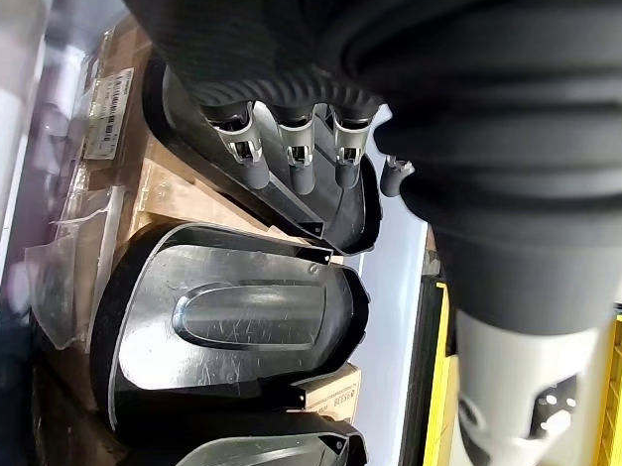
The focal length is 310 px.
In this image, the depth of the surface at (254, 202) is roughly 28.2 centimeters.
In this photo, of the surface at (143, 319) and the surface at (291, 62), the more distant one is the surface at (143, 319).
The estimated depth of the surface at (196, 83) from the camera is 9.3 centimeters.
